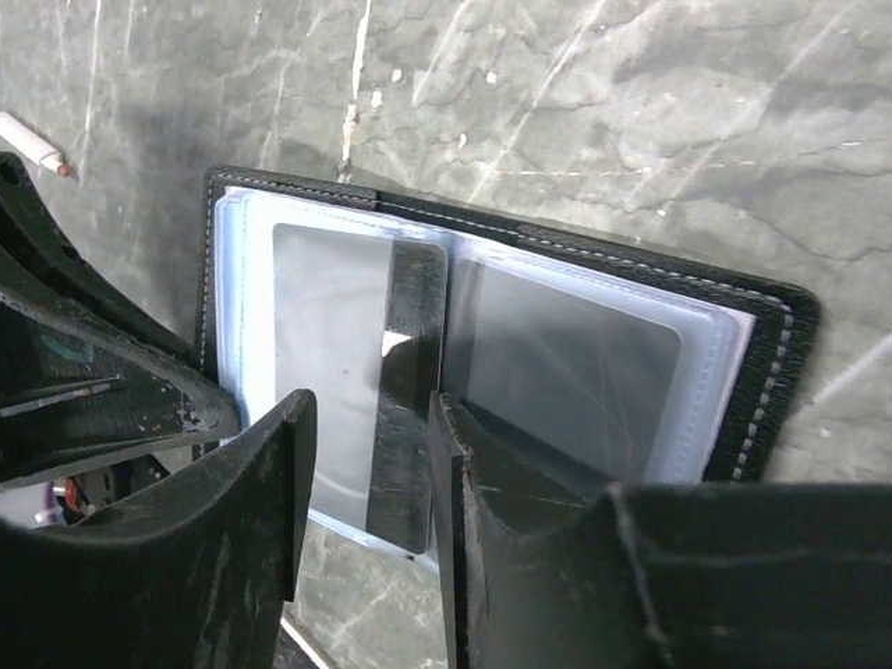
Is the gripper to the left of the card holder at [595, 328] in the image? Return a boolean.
True
